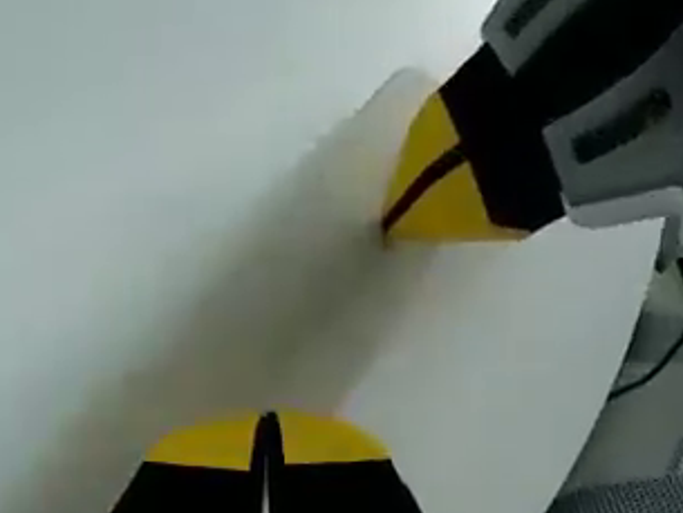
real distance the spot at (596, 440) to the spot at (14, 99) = 351 millimetres
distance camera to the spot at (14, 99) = 137 millimetres
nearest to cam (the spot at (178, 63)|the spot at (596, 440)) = the spot at (178, 63)
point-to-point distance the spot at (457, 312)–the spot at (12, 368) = 178 millimetres
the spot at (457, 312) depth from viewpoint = 210 millimetres
